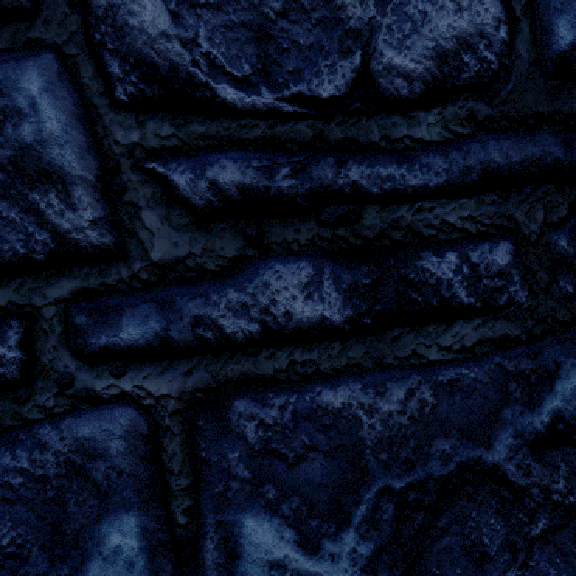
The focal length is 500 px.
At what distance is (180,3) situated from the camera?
91cm

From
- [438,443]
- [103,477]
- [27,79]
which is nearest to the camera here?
[27,79]

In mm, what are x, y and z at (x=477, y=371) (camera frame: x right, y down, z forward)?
(399, 179, 1025)

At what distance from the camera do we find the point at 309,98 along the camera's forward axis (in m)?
0.94

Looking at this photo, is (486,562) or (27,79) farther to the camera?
(486,562)

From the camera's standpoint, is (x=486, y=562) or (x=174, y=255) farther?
(x=486, y=562)

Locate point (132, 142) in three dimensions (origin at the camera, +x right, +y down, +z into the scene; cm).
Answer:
(-28, -26, 91)

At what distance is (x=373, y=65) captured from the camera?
95cm

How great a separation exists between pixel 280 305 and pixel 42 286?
1.42 ft

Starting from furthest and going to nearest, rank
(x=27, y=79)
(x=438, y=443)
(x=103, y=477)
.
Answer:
(x=438, y=443) → (x=103, y=477) → (x=27, y=79)

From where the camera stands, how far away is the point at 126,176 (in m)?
0.91

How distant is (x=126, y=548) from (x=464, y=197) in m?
0.97

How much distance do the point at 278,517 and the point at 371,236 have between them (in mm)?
601

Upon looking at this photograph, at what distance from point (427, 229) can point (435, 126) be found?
195mm

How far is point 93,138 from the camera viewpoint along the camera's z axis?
90cm

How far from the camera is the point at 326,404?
0.99m

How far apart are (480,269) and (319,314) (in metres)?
0.35

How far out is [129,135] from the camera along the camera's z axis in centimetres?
91

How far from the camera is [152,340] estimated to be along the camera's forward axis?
0.94m

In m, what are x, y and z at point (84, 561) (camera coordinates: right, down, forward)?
(-0.40, 0.54, 0.95)

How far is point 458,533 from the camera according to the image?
3.44 ft

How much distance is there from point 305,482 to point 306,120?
71 cm
